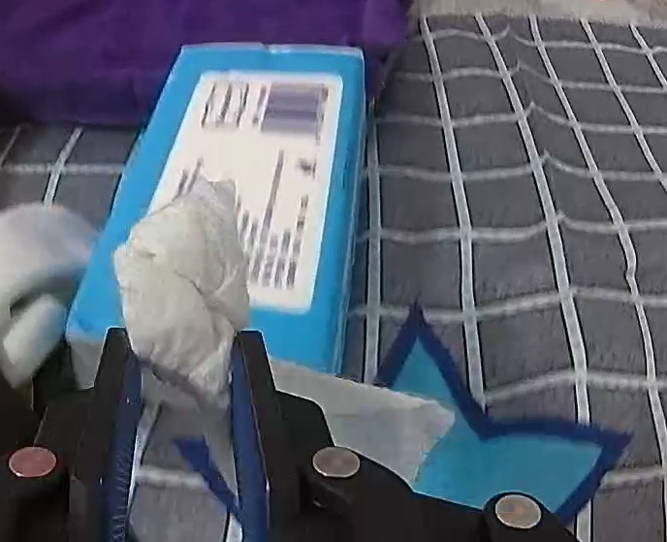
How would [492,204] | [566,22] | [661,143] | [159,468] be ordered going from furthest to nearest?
[566,22]
[661,143]
[492,204]
[159,468]

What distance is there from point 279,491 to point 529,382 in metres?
0.171

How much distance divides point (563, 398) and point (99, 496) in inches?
7.42

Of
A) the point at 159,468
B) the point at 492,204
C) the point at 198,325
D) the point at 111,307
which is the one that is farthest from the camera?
the point at 492,204

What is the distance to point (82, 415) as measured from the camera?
0.281ft

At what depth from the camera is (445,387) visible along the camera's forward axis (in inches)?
9.11

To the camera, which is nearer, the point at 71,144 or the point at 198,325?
the point at 198,325

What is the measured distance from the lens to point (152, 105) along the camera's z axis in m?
0.299

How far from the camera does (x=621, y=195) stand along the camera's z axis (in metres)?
0.282

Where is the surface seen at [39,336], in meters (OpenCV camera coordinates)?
(-0.102, 0.026, 0.192)

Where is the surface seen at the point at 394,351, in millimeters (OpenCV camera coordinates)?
(25, 32, 241)

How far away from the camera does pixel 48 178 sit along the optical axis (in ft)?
0.966

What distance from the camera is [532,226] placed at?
0.878 ft

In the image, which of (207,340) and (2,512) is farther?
(207,340)

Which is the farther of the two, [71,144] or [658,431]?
[71,144]

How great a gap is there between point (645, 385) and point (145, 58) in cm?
33.5

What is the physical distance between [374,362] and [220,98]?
0.414ft

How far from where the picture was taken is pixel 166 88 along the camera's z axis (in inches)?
9.79

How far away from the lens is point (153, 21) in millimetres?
375

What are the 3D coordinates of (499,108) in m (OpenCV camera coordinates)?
(0.096, -0.086, 0.318)

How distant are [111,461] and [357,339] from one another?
17.0 centimetres

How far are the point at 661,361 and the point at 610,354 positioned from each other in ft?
0.099

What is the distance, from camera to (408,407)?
14.5 centimetres
